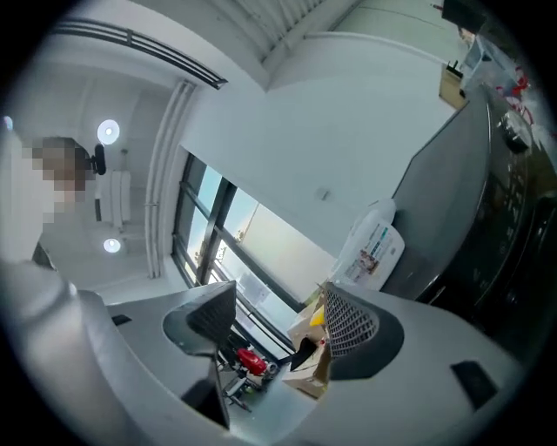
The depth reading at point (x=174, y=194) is 2.99m.
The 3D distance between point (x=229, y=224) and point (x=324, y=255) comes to 1.54m.
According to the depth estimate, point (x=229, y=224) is 2.11m from the camera.
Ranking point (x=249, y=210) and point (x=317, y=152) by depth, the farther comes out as point (x=249, y=210).
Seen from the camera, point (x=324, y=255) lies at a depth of 1.35m.
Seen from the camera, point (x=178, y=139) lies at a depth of 2.41m.
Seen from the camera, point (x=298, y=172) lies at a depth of 1.09m.
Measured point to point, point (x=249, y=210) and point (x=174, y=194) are 2.69m apart.
